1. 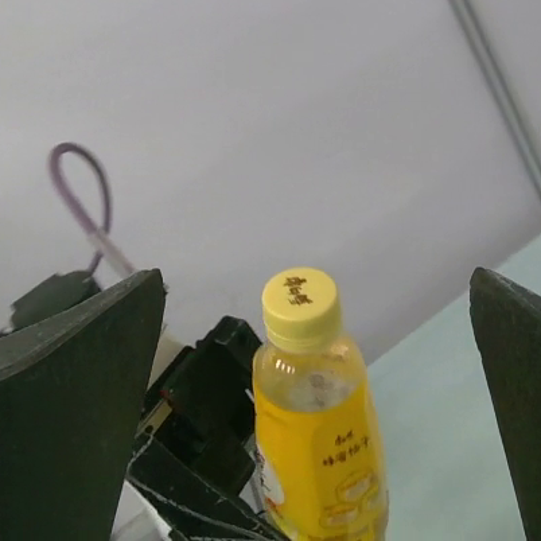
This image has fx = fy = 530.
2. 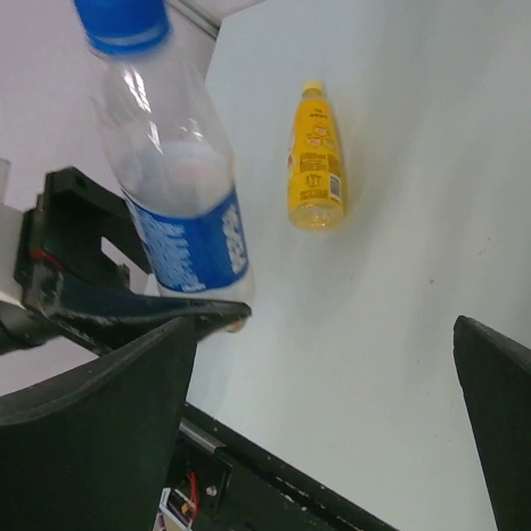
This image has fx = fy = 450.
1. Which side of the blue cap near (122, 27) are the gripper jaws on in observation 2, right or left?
right
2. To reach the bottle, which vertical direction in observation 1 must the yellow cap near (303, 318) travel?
down
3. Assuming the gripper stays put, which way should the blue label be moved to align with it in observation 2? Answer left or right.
right
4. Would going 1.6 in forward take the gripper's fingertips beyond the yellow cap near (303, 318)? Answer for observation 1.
yes
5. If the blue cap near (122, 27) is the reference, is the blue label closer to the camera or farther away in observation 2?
farther
